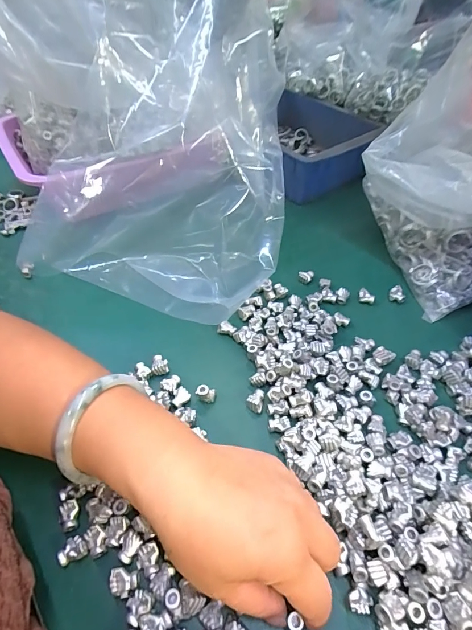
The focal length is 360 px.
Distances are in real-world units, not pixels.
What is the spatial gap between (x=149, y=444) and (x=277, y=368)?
145mm

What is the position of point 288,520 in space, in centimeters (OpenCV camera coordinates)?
(2.7, 10.4, 18.3)

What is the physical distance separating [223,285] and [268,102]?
8.88 inches

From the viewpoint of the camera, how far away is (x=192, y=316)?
374 millimetres

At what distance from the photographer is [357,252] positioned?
17.85 inches

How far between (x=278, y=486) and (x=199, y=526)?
48 millimetres

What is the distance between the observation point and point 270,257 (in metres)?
0.42

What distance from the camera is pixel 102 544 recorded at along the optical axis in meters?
0.23

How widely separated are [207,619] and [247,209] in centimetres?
36.4

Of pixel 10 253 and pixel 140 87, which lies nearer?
pixel 140 87

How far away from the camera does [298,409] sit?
0.968 ft

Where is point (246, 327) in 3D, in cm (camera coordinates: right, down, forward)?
(1.0, 1.3, 35.6)

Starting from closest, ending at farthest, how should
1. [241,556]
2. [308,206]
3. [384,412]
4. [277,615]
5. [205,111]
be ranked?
[241,556], [277,615], [384,412], [205,111], [308,206]

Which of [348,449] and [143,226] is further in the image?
[143,226]

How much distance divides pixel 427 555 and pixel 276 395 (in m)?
0.14

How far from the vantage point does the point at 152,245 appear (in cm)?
42.1

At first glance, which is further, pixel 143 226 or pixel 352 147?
pixel 352 147

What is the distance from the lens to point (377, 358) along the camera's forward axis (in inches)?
12.85

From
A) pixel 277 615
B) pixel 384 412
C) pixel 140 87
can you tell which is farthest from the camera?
pixel 140 87

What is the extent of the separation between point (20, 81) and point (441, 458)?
1.727 feet

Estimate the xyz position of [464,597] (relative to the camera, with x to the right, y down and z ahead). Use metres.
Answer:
(0.130, 0.160, 0.204)

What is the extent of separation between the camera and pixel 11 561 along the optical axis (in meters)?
0.17

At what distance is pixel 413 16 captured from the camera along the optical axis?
2.026 ft
